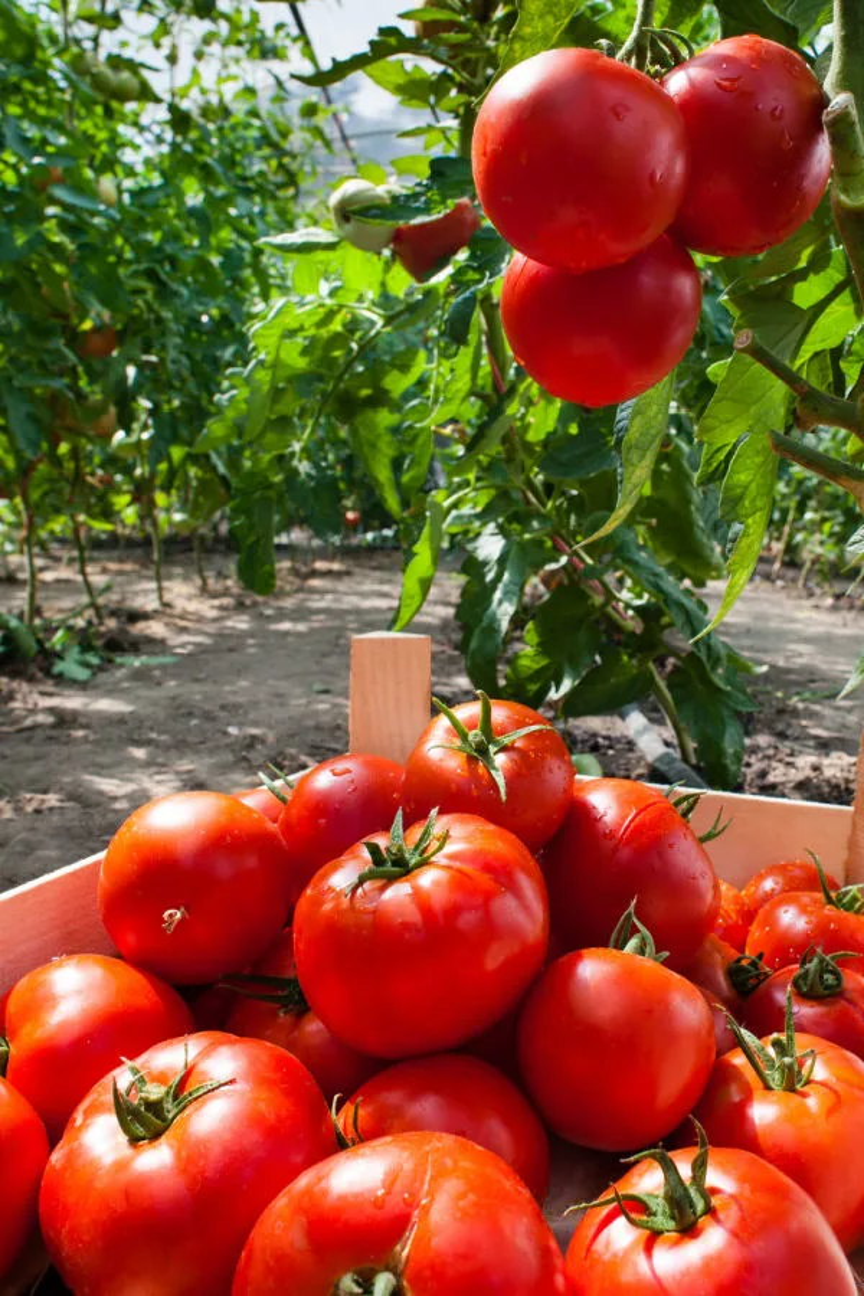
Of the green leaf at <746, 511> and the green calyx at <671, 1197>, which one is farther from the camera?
the green leaf

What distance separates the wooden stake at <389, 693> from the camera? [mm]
roughly 715mm

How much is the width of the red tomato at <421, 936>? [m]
roughly 0.086m

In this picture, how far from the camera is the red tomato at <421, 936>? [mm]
roughly 464mm

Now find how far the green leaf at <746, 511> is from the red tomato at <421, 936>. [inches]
roughly 6.9in

